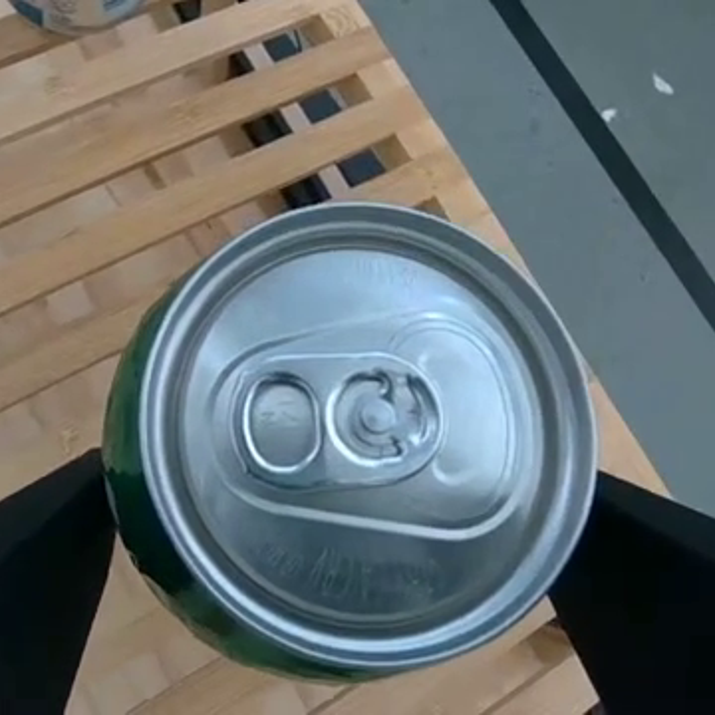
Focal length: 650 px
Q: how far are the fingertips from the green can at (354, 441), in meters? 0.032
